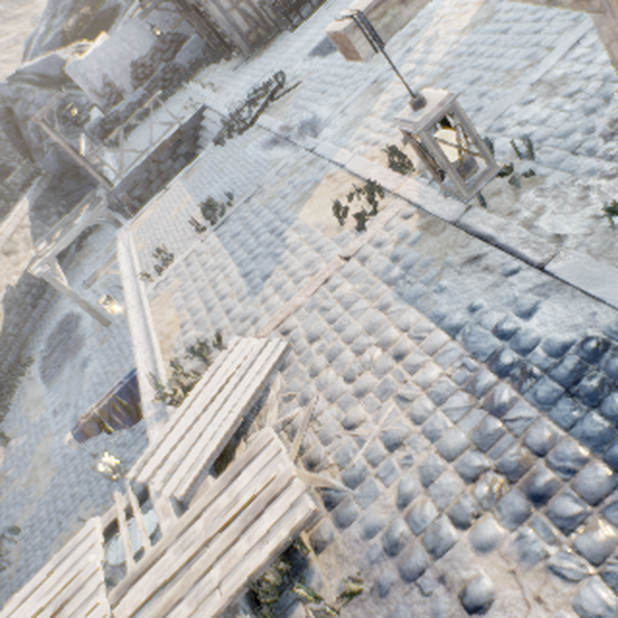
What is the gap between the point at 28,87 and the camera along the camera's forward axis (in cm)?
3296

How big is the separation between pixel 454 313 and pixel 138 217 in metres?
11.2

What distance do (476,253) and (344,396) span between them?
1.90 meters

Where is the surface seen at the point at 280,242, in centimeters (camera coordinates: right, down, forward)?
(-40, -101, 903)

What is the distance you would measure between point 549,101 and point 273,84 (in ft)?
32.1

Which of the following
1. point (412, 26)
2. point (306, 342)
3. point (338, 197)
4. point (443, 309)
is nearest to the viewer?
point (443, 309)

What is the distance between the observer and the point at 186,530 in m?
5.77

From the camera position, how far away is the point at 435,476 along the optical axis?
4711 mm

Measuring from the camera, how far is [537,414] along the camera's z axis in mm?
4469

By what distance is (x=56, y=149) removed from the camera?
104 feet

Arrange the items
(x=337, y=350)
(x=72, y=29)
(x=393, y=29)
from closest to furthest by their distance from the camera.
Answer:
1. (x=393, y=29)
2. (x=337, y=350)
3. (x=72, y=29)

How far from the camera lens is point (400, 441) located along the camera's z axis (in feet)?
16.9

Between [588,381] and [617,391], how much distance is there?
0.73 feet

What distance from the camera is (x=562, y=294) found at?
501cm

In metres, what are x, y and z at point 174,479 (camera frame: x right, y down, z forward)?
(-1.35, 1.70, 6.42)

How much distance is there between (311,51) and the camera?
49.5 ft

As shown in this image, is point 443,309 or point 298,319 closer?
point 443,309

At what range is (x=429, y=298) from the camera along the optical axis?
6.06 m

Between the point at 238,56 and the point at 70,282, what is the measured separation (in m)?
13.7

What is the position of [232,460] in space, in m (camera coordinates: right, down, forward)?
(-0.77, 1.51, 6.43)

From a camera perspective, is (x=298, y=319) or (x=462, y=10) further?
(x=462, y=10)

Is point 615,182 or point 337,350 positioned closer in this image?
point 615,182

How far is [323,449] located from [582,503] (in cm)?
238
